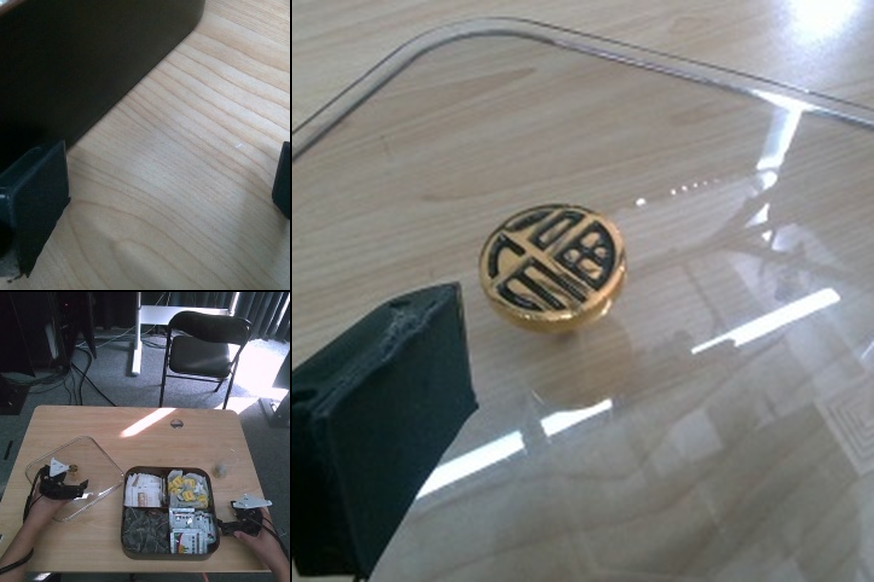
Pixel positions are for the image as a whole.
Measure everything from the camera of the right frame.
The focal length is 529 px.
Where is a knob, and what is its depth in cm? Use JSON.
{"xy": [552, 265], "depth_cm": 11.9}
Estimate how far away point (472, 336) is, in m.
0.15
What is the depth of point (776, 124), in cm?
19.7
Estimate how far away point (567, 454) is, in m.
0.13
